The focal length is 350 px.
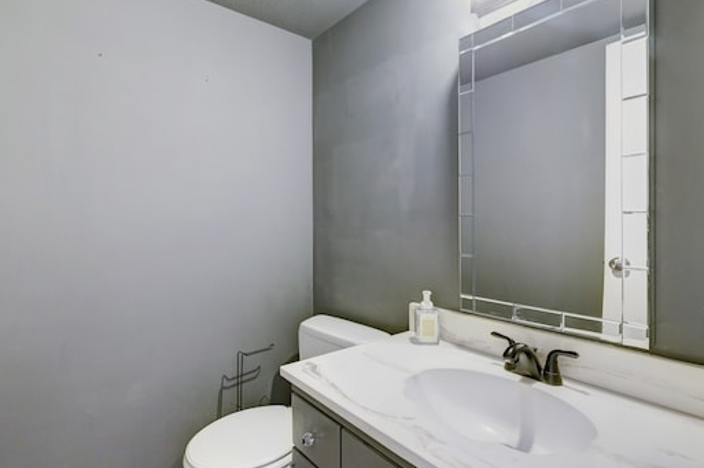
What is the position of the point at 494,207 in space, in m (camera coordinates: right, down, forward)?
(0.48, -0.09, 1.17)

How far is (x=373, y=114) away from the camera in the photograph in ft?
5.29

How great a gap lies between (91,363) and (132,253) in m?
0.45

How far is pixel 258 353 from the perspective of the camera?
1.82 meters

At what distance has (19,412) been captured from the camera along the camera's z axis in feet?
4.20

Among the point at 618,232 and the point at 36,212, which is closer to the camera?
the point at 618,232

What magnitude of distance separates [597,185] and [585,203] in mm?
55

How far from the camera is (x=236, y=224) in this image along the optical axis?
1.75 m

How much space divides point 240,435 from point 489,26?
1737mm

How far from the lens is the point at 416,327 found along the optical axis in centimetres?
127

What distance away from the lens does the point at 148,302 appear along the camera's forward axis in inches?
59.9

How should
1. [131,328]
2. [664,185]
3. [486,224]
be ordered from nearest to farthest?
1. [664,185]
2. [486,224]
3. [131,328]

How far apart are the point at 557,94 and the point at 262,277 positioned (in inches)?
58.3

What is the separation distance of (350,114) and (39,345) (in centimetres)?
157

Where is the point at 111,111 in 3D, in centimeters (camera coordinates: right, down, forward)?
(-96, -49, 145)

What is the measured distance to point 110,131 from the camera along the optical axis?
4.74ft

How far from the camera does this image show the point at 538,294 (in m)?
1.06

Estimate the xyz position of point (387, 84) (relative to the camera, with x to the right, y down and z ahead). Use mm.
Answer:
(157, -647, 1544)

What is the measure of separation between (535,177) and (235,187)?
132cm

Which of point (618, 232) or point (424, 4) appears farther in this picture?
point (424, 4)

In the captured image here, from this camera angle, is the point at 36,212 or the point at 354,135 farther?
the point at 354,135

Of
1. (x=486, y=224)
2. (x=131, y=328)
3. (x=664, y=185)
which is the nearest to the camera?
(x=664, y=185)

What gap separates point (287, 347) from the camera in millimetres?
1920
